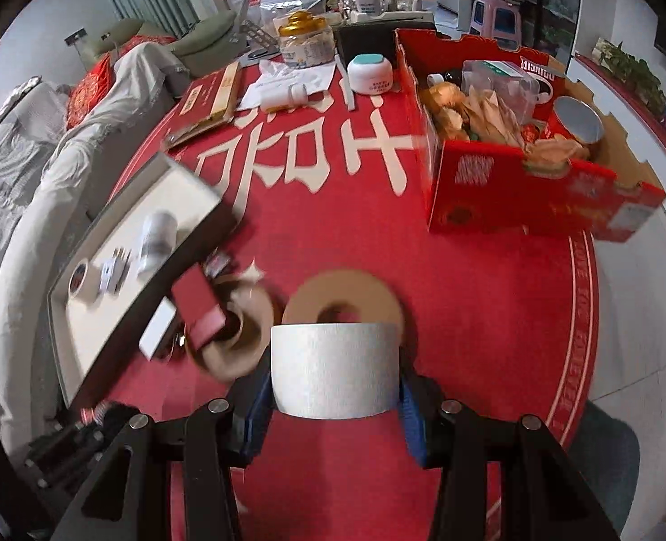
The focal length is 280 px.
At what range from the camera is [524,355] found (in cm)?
15.9

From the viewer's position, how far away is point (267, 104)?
324 mm

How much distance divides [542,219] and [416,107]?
0.446 feet

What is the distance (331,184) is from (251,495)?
0.903 feet

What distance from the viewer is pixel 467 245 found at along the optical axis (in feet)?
0.67

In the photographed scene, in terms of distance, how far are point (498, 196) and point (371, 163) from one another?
136mm

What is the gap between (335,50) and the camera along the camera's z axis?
0.40 metres

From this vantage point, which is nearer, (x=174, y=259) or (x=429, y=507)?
(x=429, y=507)

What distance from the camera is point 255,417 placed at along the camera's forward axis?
0.07 meters

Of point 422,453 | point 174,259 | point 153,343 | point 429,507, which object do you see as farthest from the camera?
point 174,259

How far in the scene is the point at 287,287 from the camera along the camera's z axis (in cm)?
21.6

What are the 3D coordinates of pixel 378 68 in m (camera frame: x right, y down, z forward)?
(0.058, -0.261, 0.286)

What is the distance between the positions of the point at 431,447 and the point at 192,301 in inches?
7.62

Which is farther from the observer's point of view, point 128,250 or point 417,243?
point 128,250

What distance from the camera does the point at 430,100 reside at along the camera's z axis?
0.24 meters

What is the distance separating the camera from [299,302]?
0.19 metres

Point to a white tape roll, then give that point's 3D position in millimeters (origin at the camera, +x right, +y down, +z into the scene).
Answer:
[335,370], at (1, 29, 77)

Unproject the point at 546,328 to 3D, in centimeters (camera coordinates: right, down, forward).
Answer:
(16.3, 4.3, 16.3)
